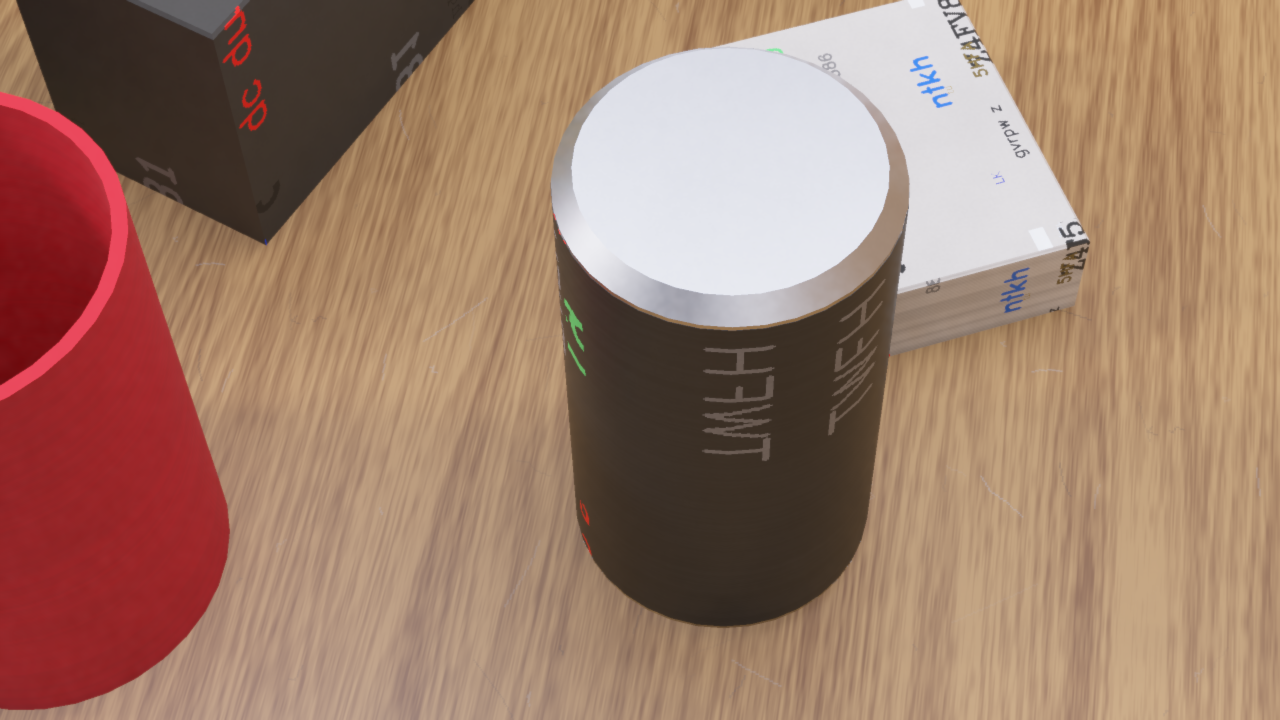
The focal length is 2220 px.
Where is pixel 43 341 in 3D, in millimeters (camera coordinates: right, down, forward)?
(-134, -4, 499)

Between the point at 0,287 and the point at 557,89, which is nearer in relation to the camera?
the point at 0,287

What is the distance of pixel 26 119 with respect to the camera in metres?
0.43

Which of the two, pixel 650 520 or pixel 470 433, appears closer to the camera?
pixel 650 520

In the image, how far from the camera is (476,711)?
0.48 metres

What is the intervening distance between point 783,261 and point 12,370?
0.20 m

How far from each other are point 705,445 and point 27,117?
0.479 ft

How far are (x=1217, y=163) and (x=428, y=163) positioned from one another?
0.655 ft

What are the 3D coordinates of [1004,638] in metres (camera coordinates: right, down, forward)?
(0.080, 0.061, 0.486)

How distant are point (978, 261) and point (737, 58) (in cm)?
11.4

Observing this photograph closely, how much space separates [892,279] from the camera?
410 millimetres

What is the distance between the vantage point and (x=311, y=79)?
53.4cm

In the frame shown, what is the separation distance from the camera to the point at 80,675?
0.47 meters

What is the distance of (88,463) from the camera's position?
421 millimetres

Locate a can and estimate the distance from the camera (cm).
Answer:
(726,326), 39.0 cm

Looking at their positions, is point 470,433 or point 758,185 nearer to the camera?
point 758,185

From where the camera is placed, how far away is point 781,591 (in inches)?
18.68

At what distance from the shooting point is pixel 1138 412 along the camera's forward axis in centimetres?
51.8
